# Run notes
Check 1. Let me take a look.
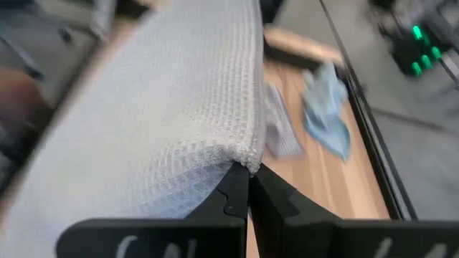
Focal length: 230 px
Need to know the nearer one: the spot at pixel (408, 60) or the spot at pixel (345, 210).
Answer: The spot at pixel (345, 210)
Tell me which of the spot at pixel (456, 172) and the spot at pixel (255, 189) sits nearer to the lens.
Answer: The spot at pixel (255, 189)
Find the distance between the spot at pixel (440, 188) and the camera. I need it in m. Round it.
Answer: 1.9 metres
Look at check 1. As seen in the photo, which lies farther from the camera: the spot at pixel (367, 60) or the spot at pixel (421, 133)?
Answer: The spot at pixel (367, 60)
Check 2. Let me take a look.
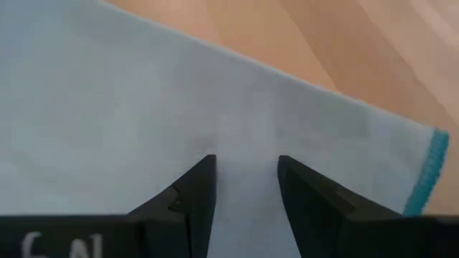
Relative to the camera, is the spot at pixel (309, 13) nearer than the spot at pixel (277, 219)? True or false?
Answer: False
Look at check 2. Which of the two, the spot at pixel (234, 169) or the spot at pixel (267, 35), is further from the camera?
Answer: The spot at pixel (267, 35)
